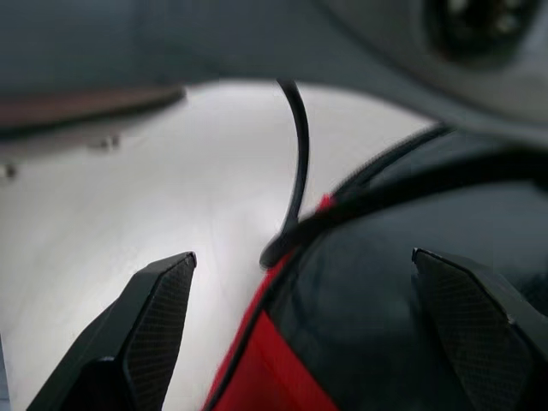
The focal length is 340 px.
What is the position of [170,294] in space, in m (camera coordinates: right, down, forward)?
(-0.025, 0.022, 0.084)

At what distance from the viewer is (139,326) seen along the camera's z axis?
0.217 ft

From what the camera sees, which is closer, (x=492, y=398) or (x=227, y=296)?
(x=492, y=398)

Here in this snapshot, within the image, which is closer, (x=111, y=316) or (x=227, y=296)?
(x=111, y=316)

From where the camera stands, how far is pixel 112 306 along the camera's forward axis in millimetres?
71

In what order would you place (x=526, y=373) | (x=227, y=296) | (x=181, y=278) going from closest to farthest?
(x=526, y=373)
(x=181, y=278)
(x=227, y=296)

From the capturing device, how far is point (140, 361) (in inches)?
2.64

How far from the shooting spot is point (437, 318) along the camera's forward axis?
0.308 ft

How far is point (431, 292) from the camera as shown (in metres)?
0.098

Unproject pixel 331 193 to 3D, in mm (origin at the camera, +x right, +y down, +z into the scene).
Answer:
(30, -6, 164)

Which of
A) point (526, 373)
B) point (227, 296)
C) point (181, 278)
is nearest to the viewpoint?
point (526, 373)

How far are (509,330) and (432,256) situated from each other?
0.033 metres

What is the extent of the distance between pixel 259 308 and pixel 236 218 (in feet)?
0.254

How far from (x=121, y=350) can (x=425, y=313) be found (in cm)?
8.7

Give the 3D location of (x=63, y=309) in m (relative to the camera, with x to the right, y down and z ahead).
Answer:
(-0.109, 0.055, 0.177)

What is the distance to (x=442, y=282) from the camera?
0.091 m

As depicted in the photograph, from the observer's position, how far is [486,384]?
0.073 meters

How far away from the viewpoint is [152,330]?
72 millimetres

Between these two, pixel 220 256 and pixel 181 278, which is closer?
pixel 181 278

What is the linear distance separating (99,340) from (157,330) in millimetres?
14

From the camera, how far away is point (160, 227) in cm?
20.0

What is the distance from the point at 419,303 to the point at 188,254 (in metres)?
0.073
